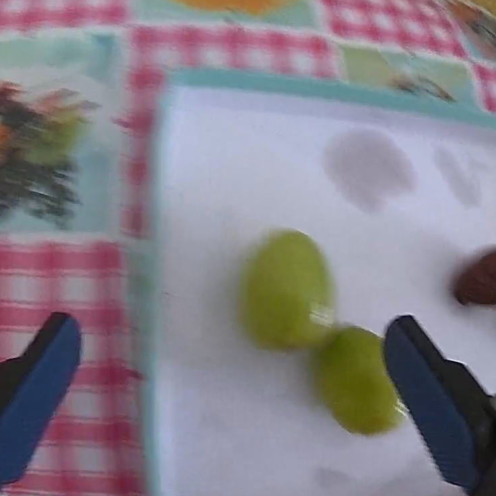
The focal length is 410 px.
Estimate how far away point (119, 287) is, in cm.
17.7
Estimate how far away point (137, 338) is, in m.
0.171
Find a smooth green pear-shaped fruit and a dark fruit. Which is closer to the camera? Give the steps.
Smooth green pear-shaped fruit: pixel (287, 290), depth ≈ 15.2 cm
Dark fruit: pixel (492, 278), depth ≈ 18.2 cm
Compare the depths: 15.2 < 18.2
Answer: smooth green pear-shaped fruit
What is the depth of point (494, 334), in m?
0.199
